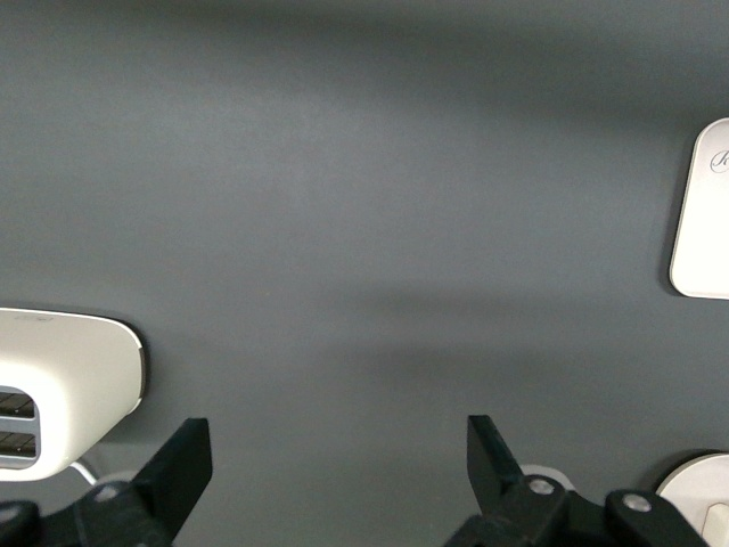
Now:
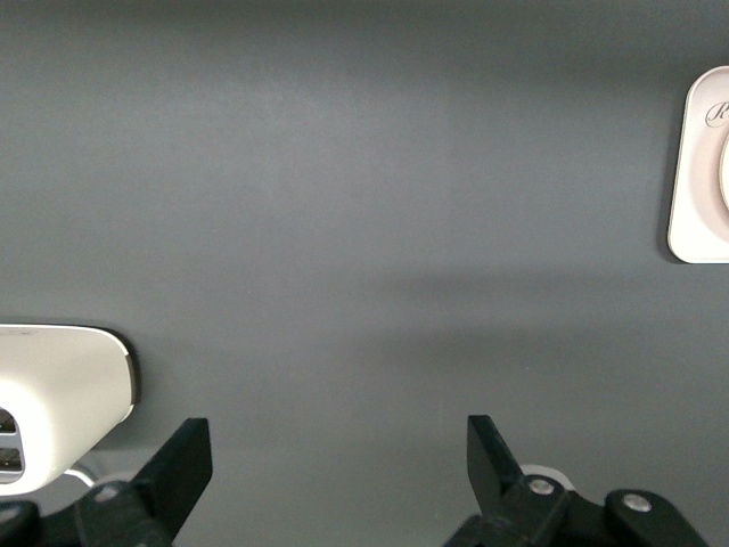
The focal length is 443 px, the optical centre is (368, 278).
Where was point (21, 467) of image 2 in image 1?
[35, 453]
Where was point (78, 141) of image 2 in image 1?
[111, 133]
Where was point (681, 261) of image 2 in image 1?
[680, 294]
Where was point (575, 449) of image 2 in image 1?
[570, 468]
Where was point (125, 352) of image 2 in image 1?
[139, 345]
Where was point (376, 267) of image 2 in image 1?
[394, 279]
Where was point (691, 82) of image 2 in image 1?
[700, 130]
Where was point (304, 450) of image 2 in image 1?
[307, 454]
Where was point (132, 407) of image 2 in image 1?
[140, 400]
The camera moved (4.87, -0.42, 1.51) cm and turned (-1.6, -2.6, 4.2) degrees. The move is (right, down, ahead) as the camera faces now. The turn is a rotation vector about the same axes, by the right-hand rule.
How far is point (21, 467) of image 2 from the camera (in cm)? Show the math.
In image 1: (35, 453)
Lens distortion: small
With the camera's turn undone = (35, 453) rotated by (1.6, 2.6, -4.2) degrees = (81, 456)
Disparity in x = 81 - 21 = 60 px
Pixels from centre = 81 - 368 = -287 px
Depth = (focal length * move right - pixels from centre * move ahead) / disparity = (443 * 4.87 - (-287) * 1.51) / 60 = (2157.41 - (-433.37)) / 60 = 2590.78 / 60 = 43.2 cm
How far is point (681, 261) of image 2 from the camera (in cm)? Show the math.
In image 1: (680, 294)
Lens distortion: small
With the camera's turn undone = (680, 294) rotated by (1.6, 2.6, -4.2) degrees = (711, 258)
Disparity in x = 711 - 681 = 30 px
Pixels from centre = 711 - 368 = 343 px
Depth = (focal length * move right - pixels from centre * move ahead) / disparity = (443 * 4.87 - 343 * 1.51) / 30 = (2157.41 - 517.93) / 30 = 1639.48 / 30 = 54.6 cm
